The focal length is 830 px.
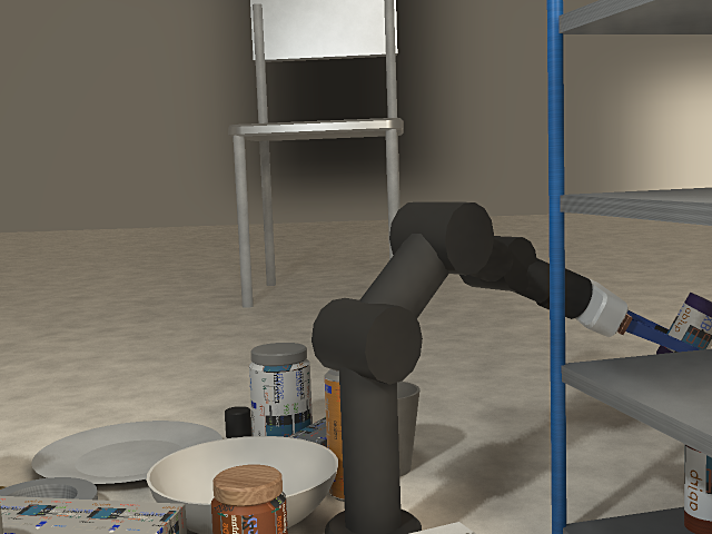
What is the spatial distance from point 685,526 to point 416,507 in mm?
254

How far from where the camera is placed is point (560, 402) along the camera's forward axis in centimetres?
74.0

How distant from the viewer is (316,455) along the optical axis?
0.87m

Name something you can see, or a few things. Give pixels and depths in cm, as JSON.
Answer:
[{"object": "jar", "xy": [249, 501], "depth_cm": 64.0}, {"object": "cylinder", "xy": [238, 422], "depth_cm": 107.0}, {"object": "plate", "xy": [118, 451], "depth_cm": 103.7}]

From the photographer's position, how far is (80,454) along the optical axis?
102.7cm

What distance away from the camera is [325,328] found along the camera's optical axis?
703mm

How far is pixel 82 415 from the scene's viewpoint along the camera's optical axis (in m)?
1.21

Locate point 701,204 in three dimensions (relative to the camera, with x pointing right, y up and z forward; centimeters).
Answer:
(22.1, 4.0, 53.4)

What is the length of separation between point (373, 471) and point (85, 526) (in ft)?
0.78

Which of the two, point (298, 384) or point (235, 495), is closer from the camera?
point (235, 495)

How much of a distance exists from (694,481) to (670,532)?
5.2 cm

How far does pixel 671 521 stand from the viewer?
760 mm

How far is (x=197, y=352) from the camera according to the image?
1610 millimetres

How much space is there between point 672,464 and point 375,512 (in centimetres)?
41.3

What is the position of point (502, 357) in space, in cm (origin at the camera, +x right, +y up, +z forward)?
(25.9, -16.1, 147.4)

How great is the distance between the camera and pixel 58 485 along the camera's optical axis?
878 millimetres
